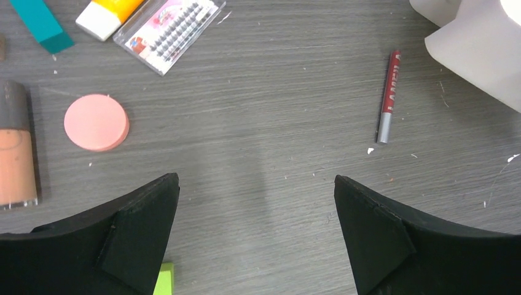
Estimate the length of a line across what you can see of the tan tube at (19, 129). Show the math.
Physical size ≈ 10.9 cm
Edge pixels: (19, 83), (19, 202)
Size in pixels = 202 - 83 = 119 px
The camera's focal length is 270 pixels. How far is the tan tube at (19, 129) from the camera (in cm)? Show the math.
Distance = focal length · physical size / size in pixels = 270 · 10.9 / 119 = 24.7 cm
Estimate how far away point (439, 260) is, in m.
0.063
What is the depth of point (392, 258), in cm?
8.5
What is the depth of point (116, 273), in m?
0.085
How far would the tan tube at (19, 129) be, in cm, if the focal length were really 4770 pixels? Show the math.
Distance = focal length · physical size / size in pixels = 4770 · 10.9 / 119 = 436.9 cm
